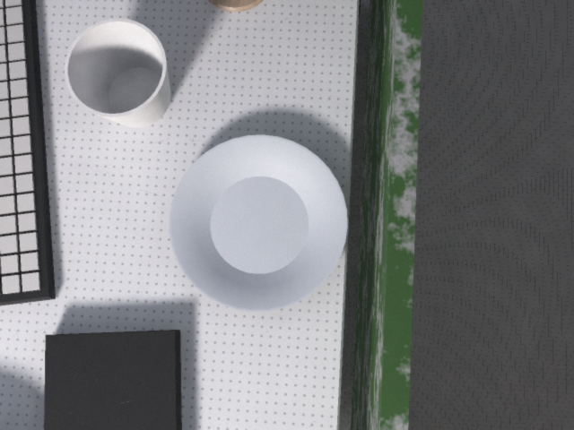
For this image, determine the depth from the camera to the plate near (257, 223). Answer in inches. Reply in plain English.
The picture puts the plate near (257, 223) at a depth of 28.7 in.
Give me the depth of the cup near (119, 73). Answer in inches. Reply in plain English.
Relative to the camera, the cup near (119, 73) sits at a depth of 29.9 in.
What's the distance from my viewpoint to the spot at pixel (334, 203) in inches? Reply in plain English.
The range from the camera to the spot at pixel (334, 203) is 28.1 in.
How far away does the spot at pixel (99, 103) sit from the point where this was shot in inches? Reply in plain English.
Measured from the camera, the spot at pixel (99, 103) is 28.7 in away.
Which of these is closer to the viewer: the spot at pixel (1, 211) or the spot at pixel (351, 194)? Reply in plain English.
Comparing the spot at pixel (1, 211) with the spot at pixel (351, 194), the nearer to the camera is the spot at pixel (1, 211).
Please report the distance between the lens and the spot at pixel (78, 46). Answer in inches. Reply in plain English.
Measured from the camera, the spot at pixel (78, 46) is 27.1 in away.
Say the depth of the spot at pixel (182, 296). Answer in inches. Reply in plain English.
The spot at pixel (182, 296) appears at a camera distance of 28.6 in.
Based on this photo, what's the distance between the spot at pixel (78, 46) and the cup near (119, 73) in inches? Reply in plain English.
Going straight from the spot at pixel (78, 46) to the cup near (119, 73) covers 3.0 in.
